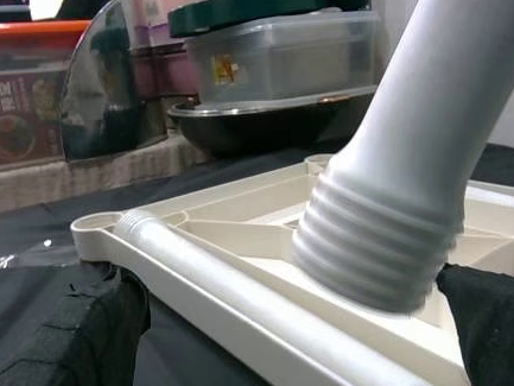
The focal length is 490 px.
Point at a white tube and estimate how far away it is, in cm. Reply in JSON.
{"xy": [382, 221], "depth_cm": 12.6}
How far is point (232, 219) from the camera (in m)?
0.498
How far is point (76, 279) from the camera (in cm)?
42.5
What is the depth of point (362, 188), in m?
0.130
